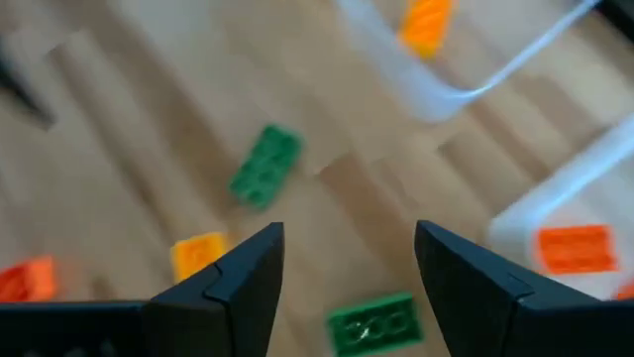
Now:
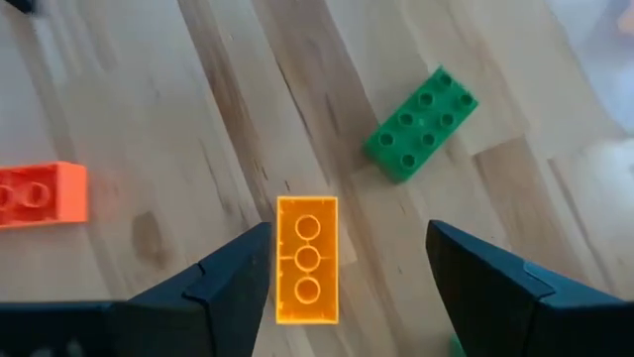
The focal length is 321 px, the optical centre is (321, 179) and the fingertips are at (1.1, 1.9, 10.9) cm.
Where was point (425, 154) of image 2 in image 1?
[276, 183]
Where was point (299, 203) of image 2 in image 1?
[190, 245]
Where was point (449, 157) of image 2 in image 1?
[299, 178]
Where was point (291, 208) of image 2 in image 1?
[185, 250]
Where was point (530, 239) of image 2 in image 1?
[372, 222]
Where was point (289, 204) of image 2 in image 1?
[184, 247]
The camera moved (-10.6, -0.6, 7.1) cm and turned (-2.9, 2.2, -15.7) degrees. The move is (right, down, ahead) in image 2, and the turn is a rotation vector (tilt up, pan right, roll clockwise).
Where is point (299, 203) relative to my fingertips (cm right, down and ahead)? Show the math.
In image 1: (190, 245)
Lens distortion: small
With the camera's turn undone = (190, 245) rotated by (2.9, -2.2, 15.7) degrees = (165, 190)
Shift in x = 165 - 299 = -134 px
Pixels from centre = 165 - 321 = -156 px
Depth = (focal length × move right - pixels from centre × move ahead) / shift = (321 × (-10.6) - (-156) × 7.1) / (-134) = (-3402.6 - (-1107.6)) / (-134) = -2295 / (-134) = 17.1 cm
Right of the camera = (x - centre x) × depth / focal length = (299 - 321) × 17.1 / 321 = -1.2 cm
Down from the camera = (y - centre y) × depth / focal length = (203 - 179) × 17.1 / 321 = 1.3 cm
From the fingertips = (right, down, depth) - fingertips = (-1.2, 1.3, 17.1) - (1.1, 1.9, 10.9) = (-2.3, -0.6, 6.2) cm
Between the fingers? no
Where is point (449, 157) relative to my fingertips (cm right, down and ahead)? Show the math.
In image 1: (299, 178)
Lens distortion: small
With the camera's turn undone = (299, 178) rotated by (2.9, -2.2, 15.7) degrees = (290, 154)
Shift in x = 290 - 449 = -159 px
Pixels from centre = 290 - 321 = -31 px
Depth = (focal length × move right - pixels from centre × move ahead) / shift = (321 × (-10.6) - (-31) × 7.1) / (-159) = (-3402.6 - (-220.1)) / (-159) = -3182.5 / (-159) = 20.0 cm
Right of the camera = (x - centre x) × depth / focal length = (449 - 321) × 20.0 / 321 = 8.0 cm
Down from the camera = (y - centre y) × depth / focal length = (157 - 179) × 20.0 / 321 = -1.4 cm
From the fingertips = (right, down, depth) - fingertips = (8.0, -1.4, 20.0) - (1.1, 1.9, 10.9) = (6.9, -3.3, 9.1) cm
Between the fingers? no
